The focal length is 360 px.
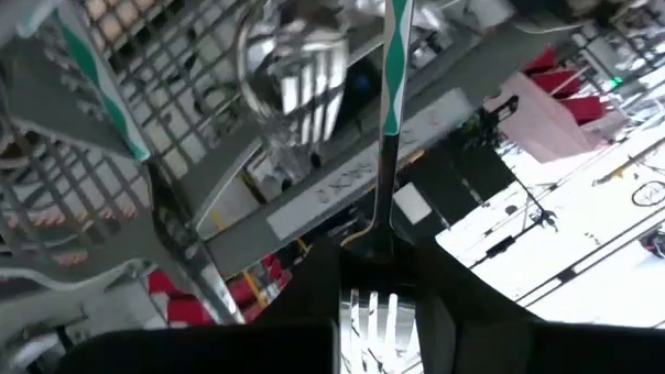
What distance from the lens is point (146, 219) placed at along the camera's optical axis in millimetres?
174

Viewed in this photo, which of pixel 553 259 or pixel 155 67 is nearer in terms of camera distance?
pixel 155 67

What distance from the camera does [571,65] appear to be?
3461mm

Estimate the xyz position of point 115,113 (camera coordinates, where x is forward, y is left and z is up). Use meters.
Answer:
(0.155, 0.096, 0.032)

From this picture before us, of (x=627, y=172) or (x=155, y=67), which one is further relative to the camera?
(x=627, y=172)

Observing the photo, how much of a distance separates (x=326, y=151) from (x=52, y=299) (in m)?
3.338

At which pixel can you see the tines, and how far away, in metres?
(391, 322), 0.099 metres

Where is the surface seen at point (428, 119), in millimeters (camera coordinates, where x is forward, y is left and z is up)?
(159, -43, 30)

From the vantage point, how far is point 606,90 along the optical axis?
3.595 m

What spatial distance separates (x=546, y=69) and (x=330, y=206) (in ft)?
13.608

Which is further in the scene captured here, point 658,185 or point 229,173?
point 658,185

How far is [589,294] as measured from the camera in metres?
2.953

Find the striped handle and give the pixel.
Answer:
[395, 56]

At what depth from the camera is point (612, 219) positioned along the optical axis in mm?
3072

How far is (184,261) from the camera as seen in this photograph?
0.559 feet

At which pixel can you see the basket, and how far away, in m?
(111, 111), 0.155 m

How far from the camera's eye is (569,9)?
149 mm

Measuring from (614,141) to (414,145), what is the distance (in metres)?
4.354

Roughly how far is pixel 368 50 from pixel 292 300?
125 millimetres

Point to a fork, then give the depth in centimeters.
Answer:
(390,121), 9.1 centimeters

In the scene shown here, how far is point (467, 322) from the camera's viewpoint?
0.205 ft
